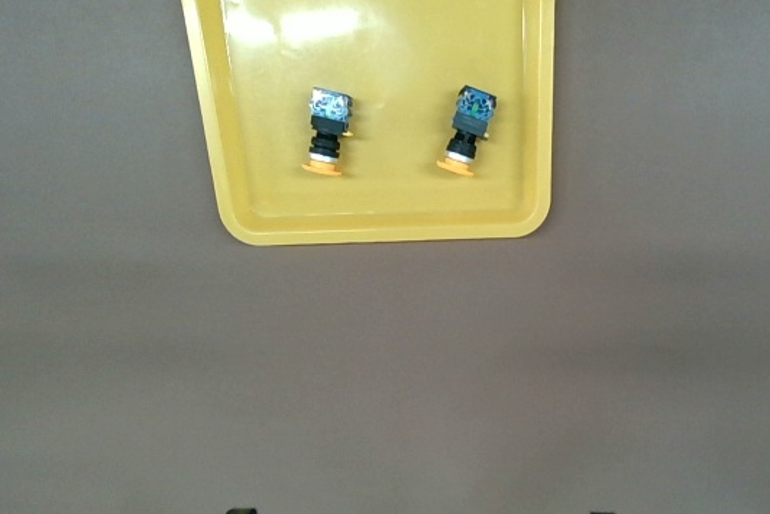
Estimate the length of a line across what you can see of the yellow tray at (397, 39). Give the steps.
Real size ~ 33.4 cm
Edges: (201, 107), (552, 107)
Size in pixels = 552 - 201 = 351 px
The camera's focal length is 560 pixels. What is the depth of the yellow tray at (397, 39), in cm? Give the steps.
Distance = focal length * real size / size in pixels = 560 * 33.4 / 351 = 53.3 cm
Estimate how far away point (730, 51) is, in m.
0.539
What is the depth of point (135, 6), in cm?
52.0
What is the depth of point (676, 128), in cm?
56.3
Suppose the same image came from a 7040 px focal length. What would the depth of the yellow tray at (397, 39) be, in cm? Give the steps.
Distance = focal length * real size / size in pixels = 7040 * 33.4 / 351 = 669.9 cm
